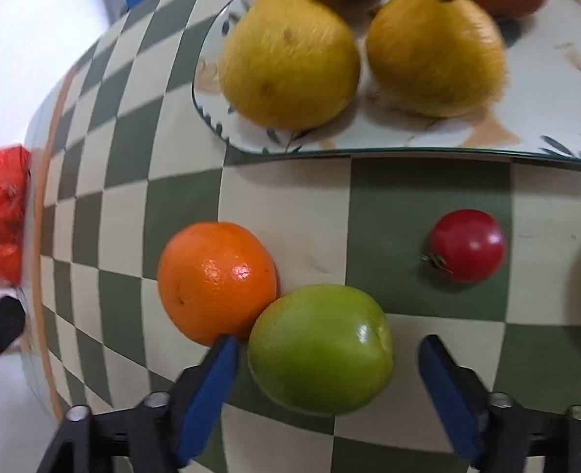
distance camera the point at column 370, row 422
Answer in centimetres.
13.2
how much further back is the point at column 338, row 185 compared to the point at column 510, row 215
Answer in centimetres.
3.8
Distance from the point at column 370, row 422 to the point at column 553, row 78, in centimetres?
20.6
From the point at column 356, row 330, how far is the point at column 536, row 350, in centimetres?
9.4
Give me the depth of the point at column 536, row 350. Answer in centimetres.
9.8
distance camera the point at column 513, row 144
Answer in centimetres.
9.0
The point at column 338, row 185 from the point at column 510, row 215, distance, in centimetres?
8.5
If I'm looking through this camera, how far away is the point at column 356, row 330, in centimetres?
9.9
